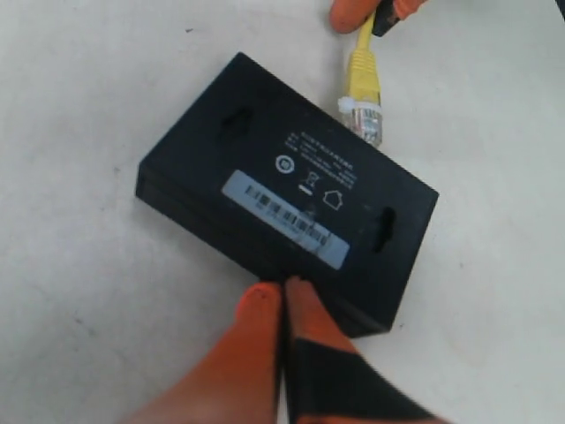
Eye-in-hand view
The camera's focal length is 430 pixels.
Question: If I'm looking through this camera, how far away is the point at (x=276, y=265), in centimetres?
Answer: I'd estimate 11.9 centimetres.

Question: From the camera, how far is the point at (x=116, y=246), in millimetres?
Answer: Maybe 124 millimetres.

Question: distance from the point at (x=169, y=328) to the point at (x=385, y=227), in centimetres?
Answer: They're about 6.7 centimetres apart.

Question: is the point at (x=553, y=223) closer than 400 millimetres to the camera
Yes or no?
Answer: Yes

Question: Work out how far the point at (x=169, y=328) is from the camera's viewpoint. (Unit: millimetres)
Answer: It's roughly 121 millimetres from the lens.

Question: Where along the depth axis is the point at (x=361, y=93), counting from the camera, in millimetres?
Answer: The depth is 163 millimetres.

